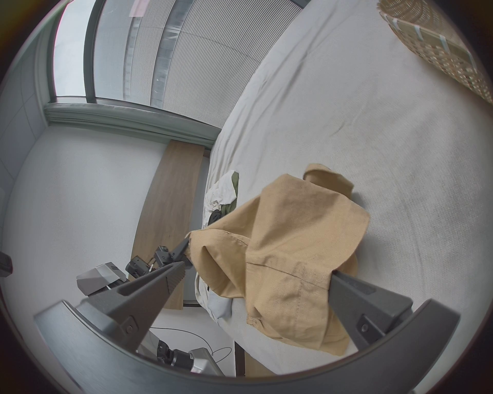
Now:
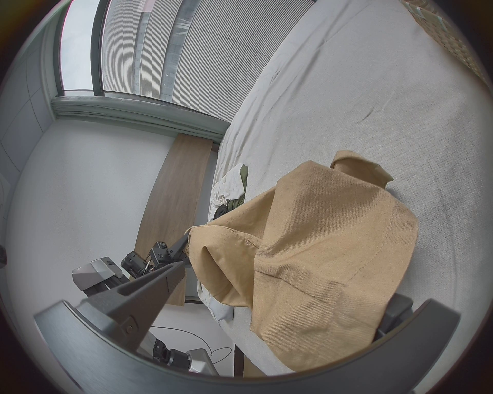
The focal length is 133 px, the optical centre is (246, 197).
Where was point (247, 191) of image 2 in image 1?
[238, 197]
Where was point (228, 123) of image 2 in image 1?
[219, 129]
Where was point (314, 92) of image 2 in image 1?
[296, 105]
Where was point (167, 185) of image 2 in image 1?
[161, 192]
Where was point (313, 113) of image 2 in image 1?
[294, 125]
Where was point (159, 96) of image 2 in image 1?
[149, 102]
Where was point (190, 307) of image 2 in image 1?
[188, 311]
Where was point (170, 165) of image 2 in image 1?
[163, 171]
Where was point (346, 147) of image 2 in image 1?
[321, 158]
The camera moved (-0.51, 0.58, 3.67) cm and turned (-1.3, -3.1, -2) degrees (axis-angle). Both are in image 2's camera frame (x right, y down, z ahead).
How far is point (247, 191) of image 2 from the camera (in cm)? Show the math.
In image 1: (238, 197)
Lens distortion: small
With the camera's turn undone = (238, 197) rotated by (1.3, 3.1, 2) degrees = (245, 194)
Disparity in y = 194 - 191 = 3 px, too small to triangulate
Depth by eye: about 45.3 cm
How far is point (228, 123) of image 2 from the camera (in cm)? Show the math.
In image 1: (219, 129)
Lens distortion: too large to triangulate
Depth by eye: about 121.3 cm
